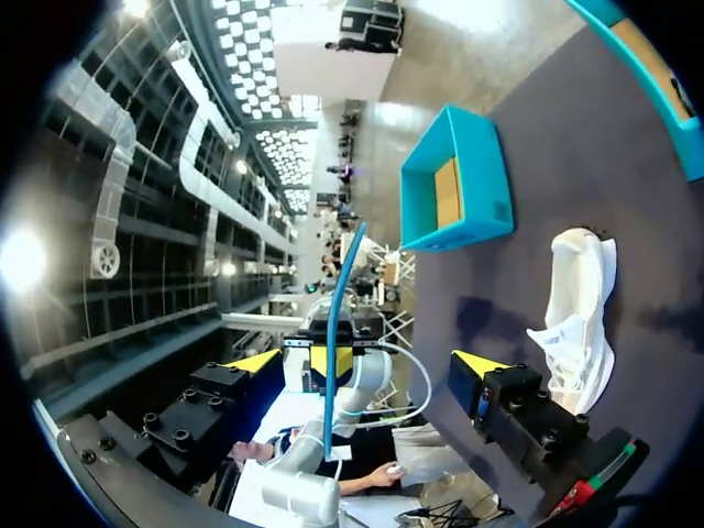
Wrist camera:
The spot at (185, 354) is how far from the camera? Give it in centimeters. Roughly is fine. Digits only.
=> 437
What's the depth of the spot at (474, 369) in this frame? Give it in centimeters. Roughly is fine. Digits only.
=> 8
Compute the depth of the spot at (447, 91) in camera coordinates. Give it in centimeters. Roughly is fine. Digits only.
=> 193
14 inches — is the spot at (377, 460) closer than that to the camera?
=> no
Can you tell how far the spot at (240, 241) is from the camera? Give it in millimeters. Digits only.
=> 7401
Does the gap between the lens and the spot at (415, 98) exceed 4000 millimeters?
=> no
